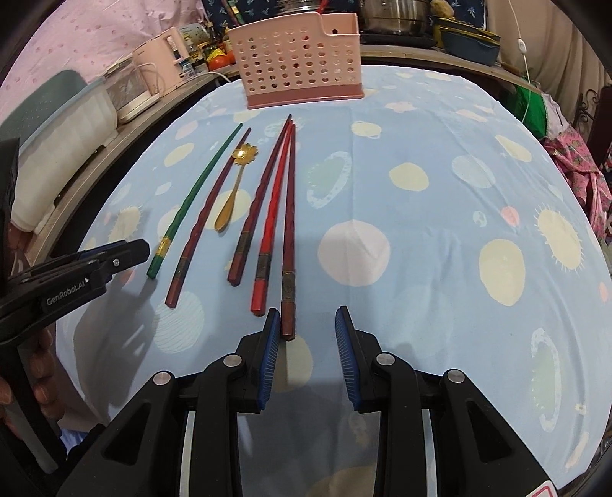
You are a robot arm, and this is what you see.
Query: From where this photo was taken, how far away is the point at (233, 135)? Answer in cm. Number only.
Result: 27.2
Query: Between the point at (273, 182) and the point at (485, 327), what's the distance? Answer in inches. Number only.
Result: 7.7
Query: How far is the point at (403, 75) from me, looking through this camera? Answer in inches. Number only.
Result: 13.7
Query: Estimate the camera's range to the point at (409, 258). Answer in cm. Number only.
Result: 13.8
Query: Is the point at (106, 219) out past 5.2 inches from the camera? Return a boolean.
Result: True
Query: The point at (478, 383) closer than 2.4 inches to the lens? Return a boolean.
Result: False
